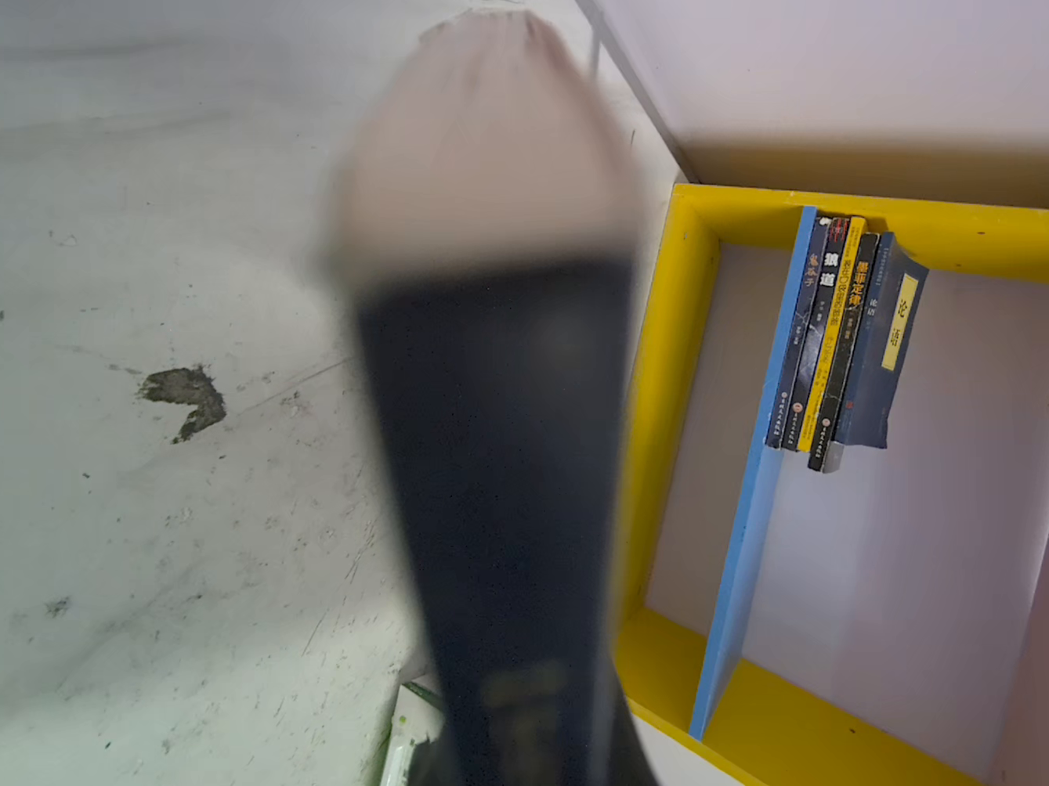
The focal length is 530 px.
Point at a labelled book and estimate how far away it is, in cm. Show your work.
Location: (897, 284)
Edge pixels: (858, 444), (904, 252)
Apparent size = √((904 − 858)² + (444 − 252)²) = 197 px
Real size ≈ 17.8 cm
Depth = focal length × real size ÷ apparent size = 530 × 17.8 ÷ 197 = 47.9 cm
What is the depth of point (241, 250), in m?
0.208
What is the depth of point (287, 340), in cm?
23.1
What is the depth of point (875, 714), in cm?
59.7
